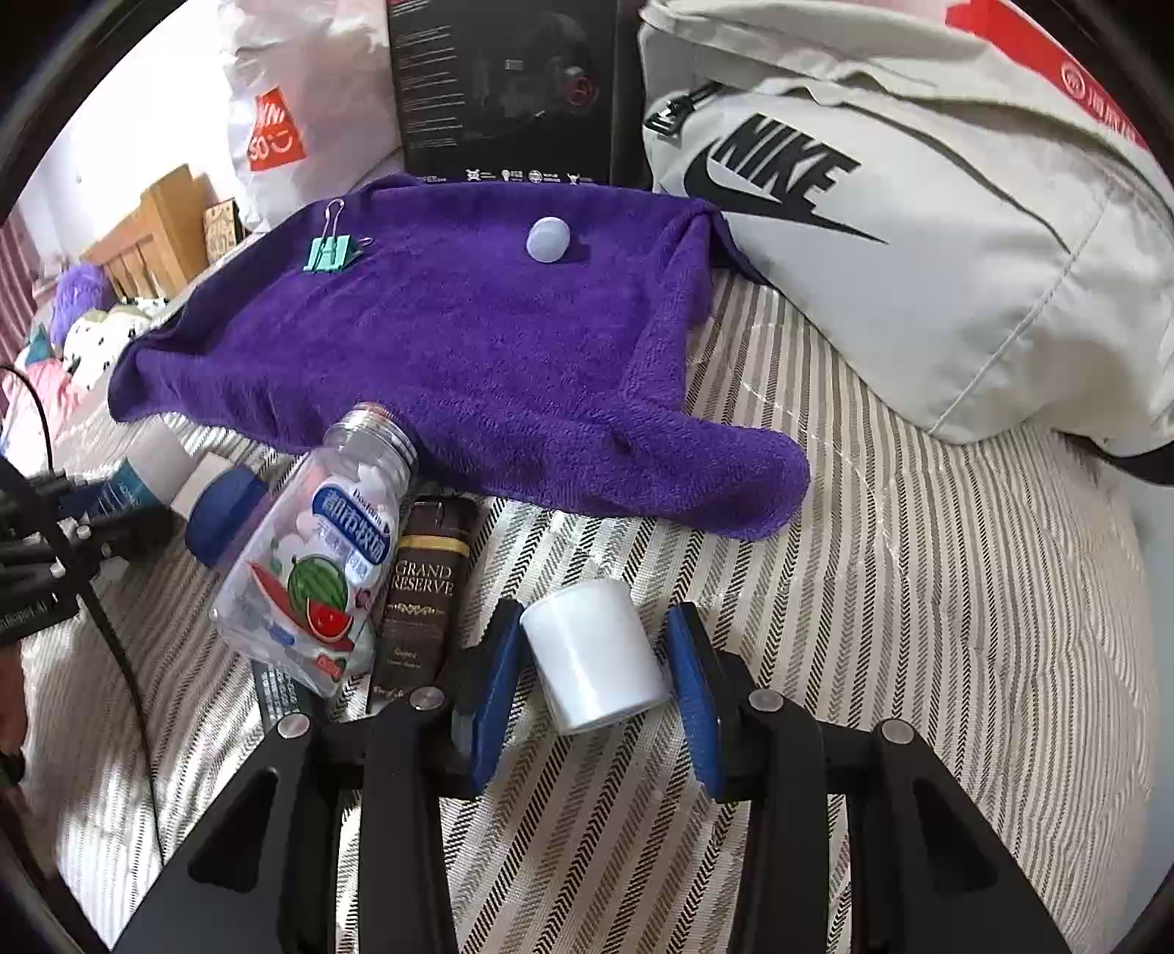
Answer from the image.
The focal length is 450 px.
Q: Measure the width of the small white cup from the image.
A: ~0.026 m
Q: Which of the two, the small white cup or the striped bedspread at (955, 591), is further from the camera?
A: the striped bedspread
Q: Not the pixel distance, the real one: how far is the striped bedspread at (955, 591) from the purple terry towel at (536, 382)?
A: ~0.184 m
